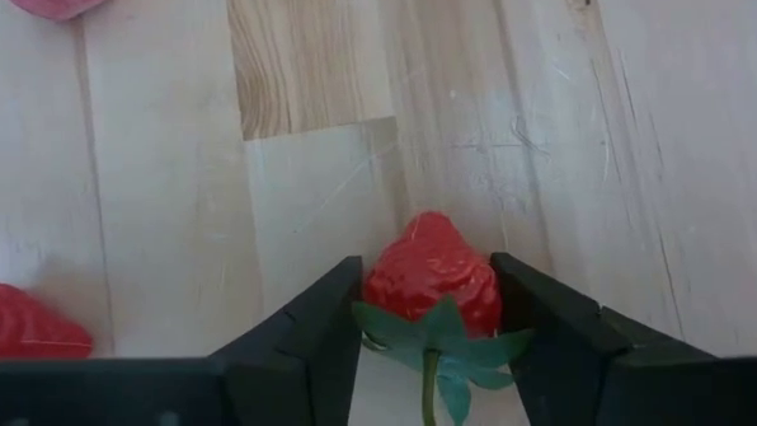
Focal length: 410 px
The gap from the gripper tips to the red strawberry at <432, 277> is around 24 mm.
